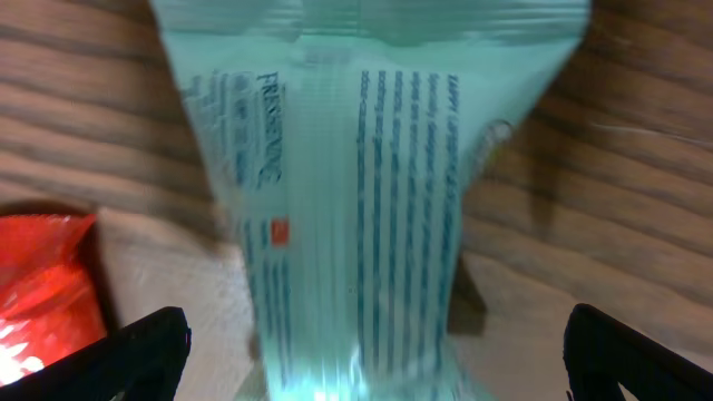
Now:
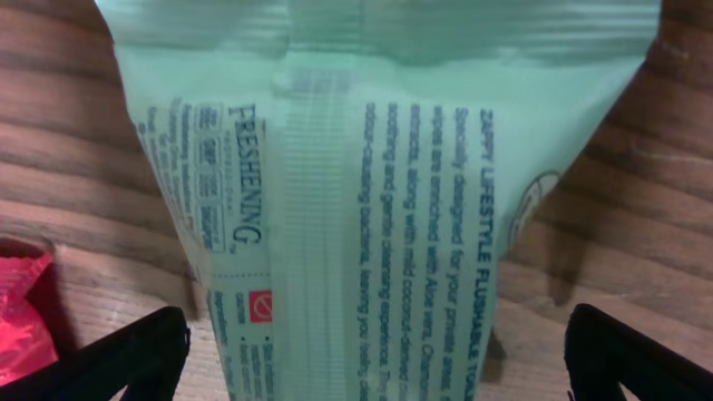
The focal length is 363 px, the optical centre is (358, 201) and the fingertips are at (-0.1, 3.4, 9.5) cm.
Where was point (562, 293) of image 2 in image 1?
[535, 251]
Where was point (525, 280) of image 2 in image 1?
[502, 239]
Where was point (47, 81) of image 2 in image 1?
[101, 64]
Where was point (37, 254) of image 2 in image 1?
[82, 214]
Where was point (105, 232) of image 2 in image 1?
[141, 195]
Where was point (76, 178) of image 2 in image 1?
[120, 147]
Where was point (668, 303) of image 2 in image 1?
[629, 261]
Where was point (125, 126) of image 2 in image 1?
[164, 102]
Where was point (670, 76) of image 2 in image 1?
[613, 59]
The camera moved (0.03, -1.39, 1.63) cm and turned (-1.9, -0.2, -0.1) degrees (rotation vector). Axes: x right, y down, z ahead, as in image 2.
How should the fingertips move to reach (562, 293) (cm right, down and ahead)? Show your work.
In image 1: (535, 251)
Lens distortion: small
With the camera's turn undone = (535, 251) rotated by (1.9, 0.2, 0.1) degrees = (536, 239)
Disparity in y = 239 − 293 = -54 px
Pixels from centre = 239 − 201 = 38 px
Depth = (focal length × move down − pixels from centre × move ahead) ÷ disparity = (363 × (-1.39) − 38 × 1.63) ÷ (-54) = (-504.57 − 61.94) ÷ (-54) = -566.51 ÷ (-54) = 10.5 cm
Right of the camera = (x − centre x) × depth ÷ focal length = (562 − 358) × 10.5 ÷ 363 = 5.9 cm
Down from the camera = (y − centre y) × depth ÷ focal length = (293 − 201) × 10.5 ÷ 363 = 2.7 cm
From the fingertips = (right, down, depth) − fingertips = (5.9, 2.7, 10.5) − (-0.1, 3.4, 9.5) = (6.0, -0.7, 1.0) cm
Between the fingers? no
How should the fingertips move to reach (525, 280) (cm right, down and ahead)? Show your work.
In image 1: (502, 239)
Lens distortion: small
With the camera's turn undone = (502, 239) rotated by (1.9, 0.2, 0.1) degrees = (503, 227)
Disparity in y = 227 − 280 = -53 px
Pixels from centre = 227 − 201 = 26 px
Depth = (focal length × move down − pixels from centre × move ahead) ÷ disparity = (363 × (-1.39) − 26 × 1.63) ÷ (-53) = (-504.57 − 42.38) ÷ (-53) = -546.95 ÷ (-53) = 10.3 cm
Right of the camera = (x − centre x) × depth ÷ focal length = (525 − 358) × 10.3 ÷ 363 = 4.7 cm
Down from the camera = (y − centre y) × depth ÷ focal length = (280 − 201) × 10.3 ÷ 363 = 2.2 cm
From the fingertips = (right, down, depth) − fingertips = (4.7, 2.2, 10.3) − (-0.1, 3.4, 9.5) = (4.8, -1.2, 0.8) cm
Between the fingers? maybe
